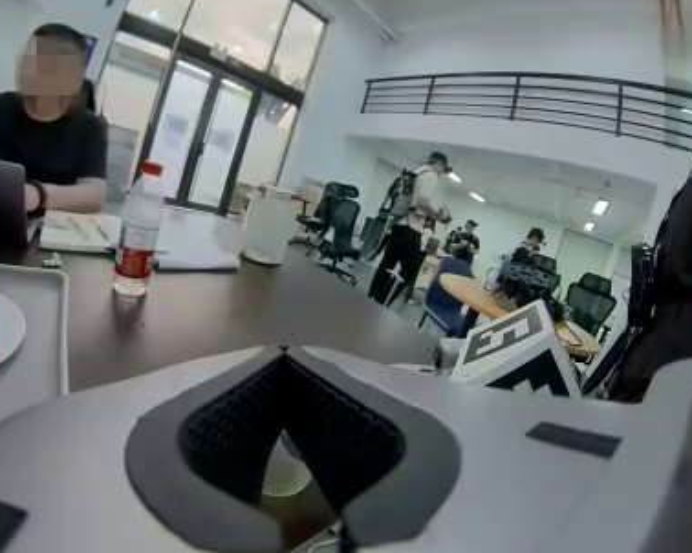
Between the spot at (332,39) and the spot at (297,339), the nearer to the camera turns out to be the spot at (297,339).
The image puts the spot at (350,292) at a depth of 0.84 metres.
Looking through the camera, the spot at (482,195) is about 5.14 metres away.
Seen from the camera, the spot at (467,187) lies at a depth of 5.28 metres.
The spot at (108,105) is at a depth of 2.30 metres.
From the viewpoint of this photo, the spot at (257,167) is 4.37 metres away.
